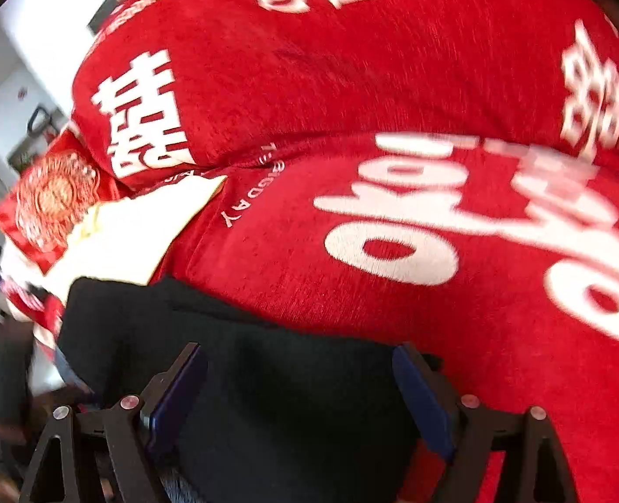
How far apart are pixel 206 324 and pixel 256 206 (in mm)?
226

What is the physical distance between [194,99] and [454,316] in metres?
0.512

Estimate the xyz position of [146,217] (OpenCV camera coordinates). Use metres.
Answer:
(-0.328, -0.075, 0.469)

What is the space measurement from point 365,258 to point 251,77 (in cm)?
32.9

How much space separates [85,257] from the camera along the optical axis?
19.19 inches

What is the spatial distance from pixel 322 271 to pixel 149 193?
517 millimetres

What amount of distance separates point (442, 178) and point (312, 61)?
0.721ft

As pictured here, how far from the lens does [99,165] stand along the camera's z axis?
59.1cm

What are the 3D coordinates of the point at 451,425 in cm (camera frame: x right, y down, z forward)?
(4.5, 5.2, 6.1)

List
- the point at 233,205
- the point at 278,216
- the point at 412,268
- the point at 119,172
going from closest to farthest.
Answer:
1. the point at 412,268
2. the point at 278,216
3. the point at 233,205
4. the point at 119,172

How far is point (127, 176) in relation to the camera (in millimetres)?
587

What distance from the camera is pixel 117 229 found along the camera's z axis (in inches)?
19.52

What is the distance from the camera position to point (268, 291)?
241 mm

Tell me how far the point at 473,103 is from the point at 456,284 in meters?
0.222

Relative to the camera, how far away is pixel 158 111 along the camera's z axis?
0.448 meters

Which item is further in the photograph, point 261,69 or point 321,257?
point 261,69

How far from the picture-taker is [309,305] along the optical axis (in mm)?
216

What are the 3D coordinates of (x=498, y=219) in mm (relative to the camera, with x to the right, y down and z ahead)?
(176, -33, 204)

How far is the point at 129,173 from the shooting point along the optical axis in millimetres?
577

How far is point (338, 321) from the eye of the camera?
0.197 metres

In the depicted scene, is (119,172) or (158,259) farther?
(119,172)

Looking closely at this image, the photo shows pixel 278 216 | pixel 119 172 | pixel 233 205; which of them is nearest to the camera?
pixel 278 216

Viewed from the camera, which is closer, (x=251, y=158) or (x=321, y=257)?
(x=321, y=257)
